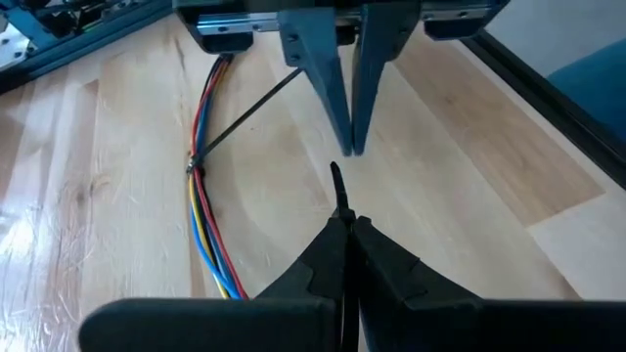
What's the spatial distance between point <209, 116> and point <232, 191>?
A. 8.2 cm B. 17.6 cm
A
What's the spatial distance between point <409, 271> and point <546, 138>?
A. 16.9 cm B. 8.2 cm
A
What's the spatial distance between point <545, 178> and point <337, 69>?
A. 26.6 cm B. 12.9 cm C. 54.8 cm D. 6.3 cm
B
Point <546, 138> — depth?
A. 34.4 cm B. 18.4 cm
B
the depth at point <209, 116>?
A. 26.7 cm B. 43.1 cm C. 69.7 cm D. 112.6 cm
A
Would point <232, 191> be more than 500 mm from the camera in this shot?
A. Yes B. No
B
